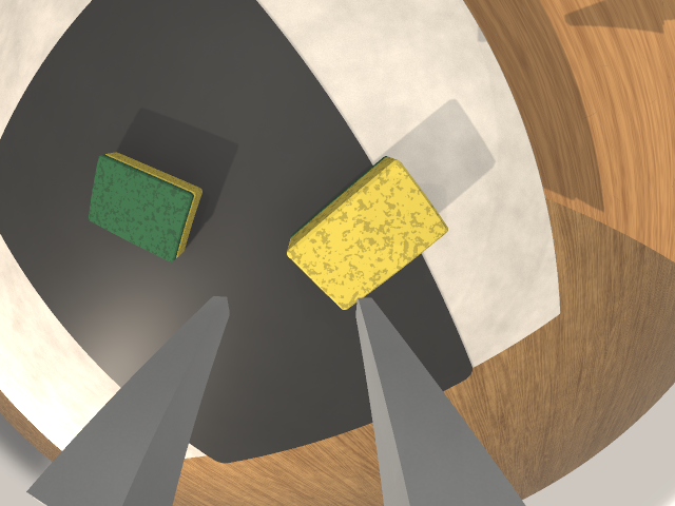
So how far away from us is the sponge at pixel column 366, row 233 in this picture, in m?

0.199

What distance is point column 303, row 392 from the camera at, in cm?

30.5

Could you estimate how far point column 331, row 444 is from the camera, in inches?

51.5

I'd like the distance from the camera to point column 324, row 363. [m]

0.289

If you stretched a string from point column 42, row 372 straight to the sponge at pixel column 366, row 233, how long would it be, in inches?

22.7

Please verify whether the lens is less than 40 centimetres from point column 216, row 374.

yes

